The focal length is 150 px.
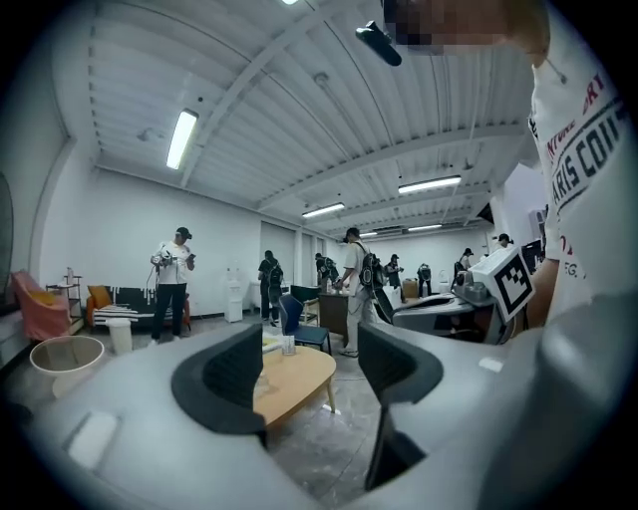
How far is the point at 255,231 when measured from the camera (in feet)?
13.216

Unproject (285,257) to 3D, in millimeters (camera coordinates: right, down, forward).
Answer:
(-1024, 155, 4924)

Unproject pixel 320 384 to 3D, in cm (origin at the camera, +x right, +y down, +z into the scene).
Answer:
(2.3, 73.8, 67.8)

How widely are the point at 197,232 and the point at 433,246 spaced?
6869mm

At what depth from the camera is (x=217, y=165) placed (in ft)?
7.268

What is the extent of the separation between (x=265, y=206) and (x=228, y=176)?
1.207 metres

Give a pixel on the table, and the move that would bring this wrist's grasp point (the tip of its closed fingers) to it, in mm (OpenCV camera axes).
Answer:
[299, 383], offset (-101, 677, 566)

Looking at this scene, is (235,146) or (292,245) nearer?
(235,146)

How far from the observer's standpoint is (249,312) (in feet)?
11.801

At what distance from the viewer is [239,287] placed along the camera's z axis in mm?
2968

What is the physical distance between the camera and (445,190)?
290.8 centimetres

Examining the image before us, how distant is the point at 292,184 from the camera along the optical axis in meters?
3.056

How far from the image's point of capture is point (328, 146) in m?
1.999

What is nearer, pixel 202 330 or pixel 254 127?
pixel 254 127

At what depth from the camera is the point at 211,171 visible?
7.697 feet

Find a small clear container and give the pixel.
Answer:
(288, 345)

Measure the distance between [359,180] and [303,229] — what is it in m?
2.862

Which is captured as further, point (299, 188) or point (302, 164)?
point (299, 188)

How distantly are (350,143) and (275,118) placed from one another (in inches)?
43.92
